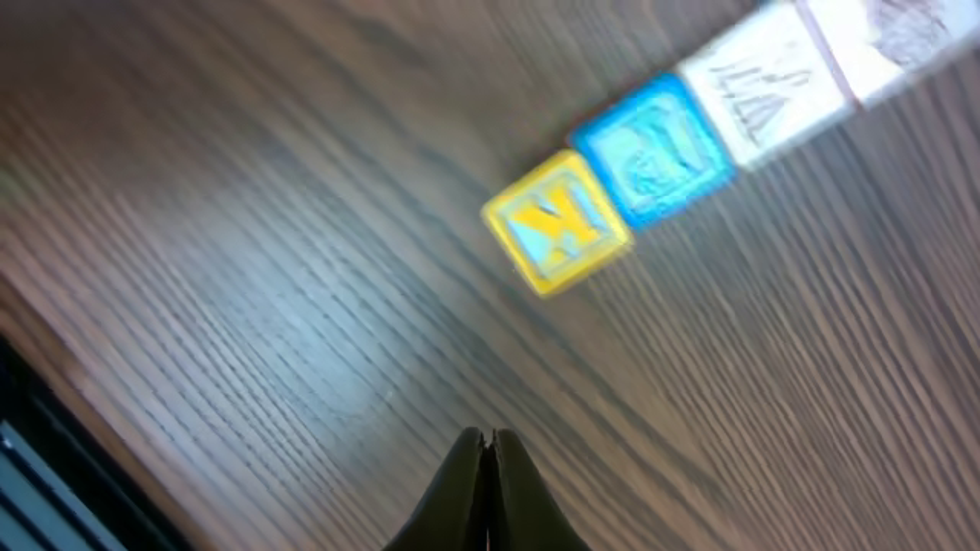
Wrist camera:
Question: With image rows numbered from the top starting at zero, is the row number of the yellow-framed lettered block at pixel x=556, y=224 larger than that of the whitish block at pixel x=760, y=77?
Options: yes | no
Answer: yes

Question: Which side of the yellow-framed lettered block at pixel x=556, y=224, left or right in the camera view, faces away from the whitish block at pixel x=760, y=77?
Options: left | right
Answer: left

